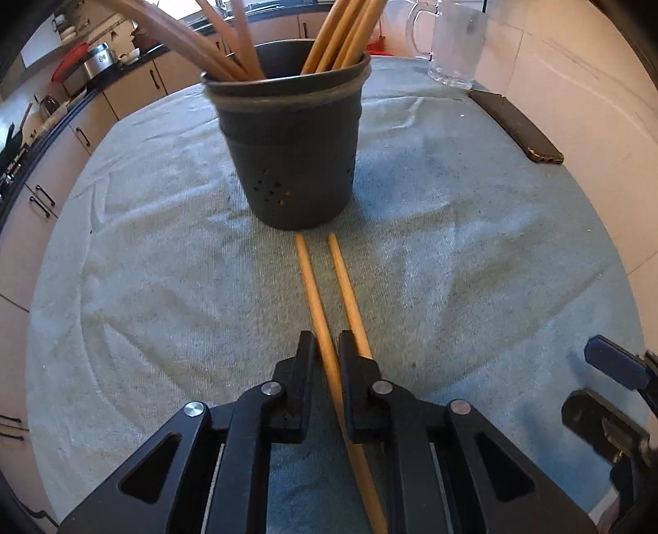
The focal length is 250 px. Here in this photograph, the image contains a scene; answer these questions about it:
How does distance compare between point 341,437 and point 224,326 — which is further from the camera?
point 224,326

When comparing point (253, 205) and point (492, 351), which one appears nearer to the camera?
point (492, 351)

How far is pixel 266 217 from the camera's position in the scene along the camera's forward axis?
15.2cm

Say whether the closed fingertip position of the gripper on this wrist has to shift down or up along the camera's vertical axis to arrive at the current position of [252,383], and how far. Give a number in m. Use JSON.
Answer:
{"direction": "down", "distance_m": 0.022}

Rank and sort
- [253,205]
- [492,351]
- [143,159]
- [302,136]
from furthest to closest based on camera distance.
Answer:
[143,159] > [253,205] > [492,351] > [302,136]

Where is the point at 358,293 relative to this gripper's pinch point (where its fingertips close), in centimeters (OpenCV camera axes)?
(1.8, -2.4, 0.9)

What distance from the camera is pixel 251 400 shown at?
72mm

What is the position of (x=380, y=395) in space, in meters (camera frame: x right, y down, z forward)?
(0.017, 0.040, 0.074)

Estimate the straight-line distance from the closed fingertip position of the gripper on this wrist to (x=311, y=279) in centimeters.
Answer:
3.5

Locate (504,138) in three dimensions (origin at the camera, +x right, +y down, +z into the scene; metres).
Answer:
(0.212, -0.162, 0.214)

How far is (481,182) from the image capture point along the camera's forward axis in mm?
177

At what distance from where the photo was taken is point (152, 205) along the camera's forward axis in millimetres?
180

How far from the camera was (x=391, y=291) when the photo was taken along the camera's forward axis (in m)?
0.14

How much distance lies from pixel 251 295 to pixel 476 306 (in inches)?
5.25

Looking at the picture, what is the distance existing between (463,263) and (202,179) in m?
0.21

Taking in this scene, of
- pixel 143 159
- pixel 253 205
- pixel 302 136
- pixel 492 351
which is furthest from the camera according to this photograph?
pixel 143 159

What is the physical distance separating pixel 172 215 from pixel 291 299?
0.12m

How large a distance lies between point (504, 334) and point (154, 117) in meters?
0.50

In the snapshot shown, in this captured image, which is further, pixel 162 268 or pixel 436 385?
pixel 162 268

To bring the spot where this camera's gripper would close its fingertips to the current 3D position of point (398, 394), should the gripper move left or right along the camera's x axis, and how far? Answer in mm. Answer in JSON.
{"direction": "right", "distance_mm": 24}

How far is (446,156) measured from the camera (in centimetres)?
19.1

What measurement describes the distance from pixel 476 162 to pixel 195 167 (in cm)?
26.0

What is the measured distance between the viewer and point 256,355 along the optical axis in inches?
4.96

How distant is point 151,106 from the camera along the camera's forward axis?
0.30 metres

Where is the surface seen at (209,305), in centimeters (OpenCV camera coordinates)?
(-7.0, 1.9, 13.9)

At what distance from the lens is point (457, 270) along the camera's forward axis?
0.468ft

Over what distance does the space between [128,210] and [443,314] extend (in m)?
0.27
